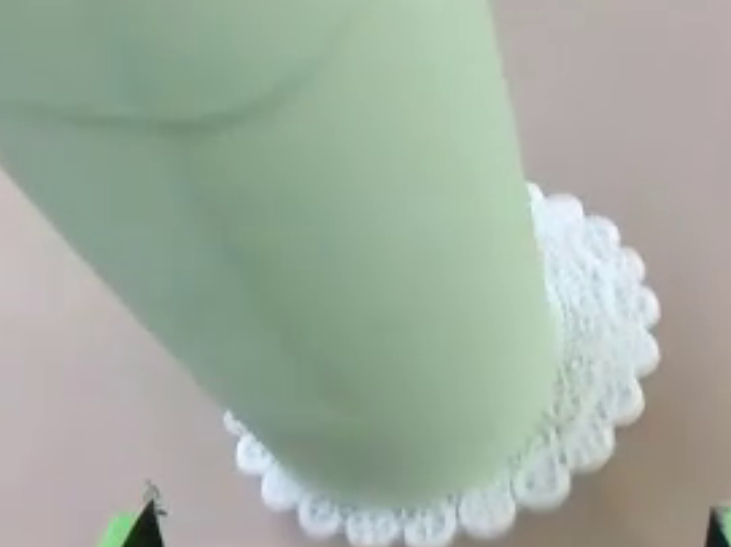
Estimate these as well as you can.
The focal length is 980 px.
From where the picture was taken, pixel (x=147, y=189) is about 4.6 in away.
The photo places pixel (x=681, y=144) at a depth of 8.9 in.
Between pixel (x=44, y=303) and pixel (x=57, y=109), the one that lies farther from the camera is pixel (x=44, y=303).
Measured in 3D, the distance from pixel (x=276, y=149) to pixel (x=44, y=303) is 6.9 in.
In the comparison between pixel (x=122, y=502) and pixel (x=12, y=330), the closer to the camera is pixel (x=122, y=502).
